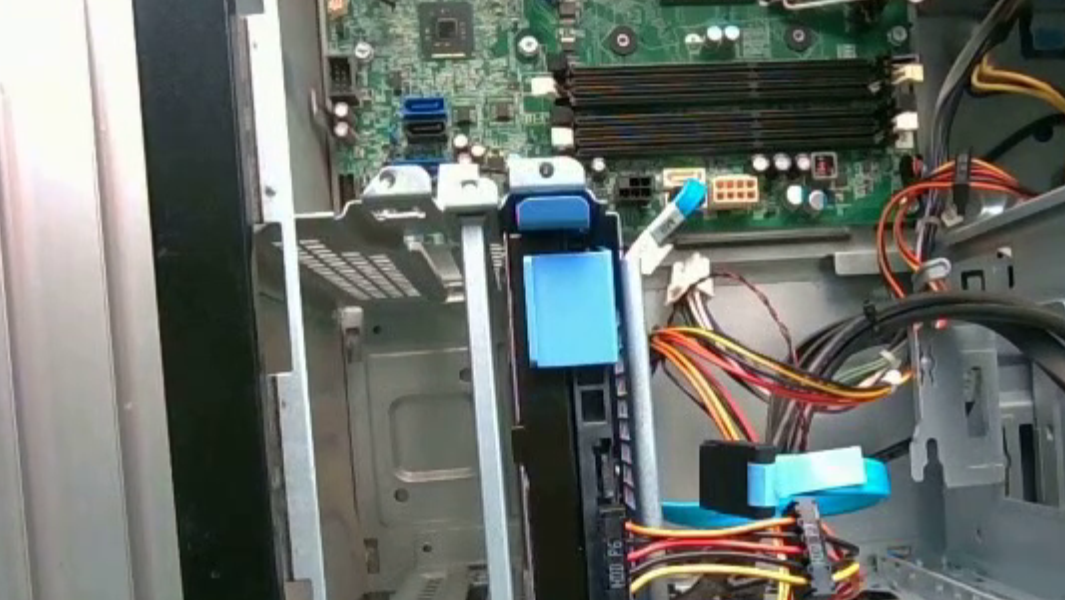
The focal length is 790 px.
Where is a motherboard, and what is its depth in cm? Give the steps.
Location: (628, 47)
Edges: (328, 78), (900, 78)
Apparent size = 900 − 328 = 572 px
Actual size ≈ 23.3 cm
Depth = focal length × actual size / apparent size = 790 × 23.3 / 572 = 32.2 cm
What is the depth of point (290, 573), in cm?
17.0
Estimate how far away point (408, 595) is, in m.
0.287
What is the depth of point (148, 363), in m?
0.330
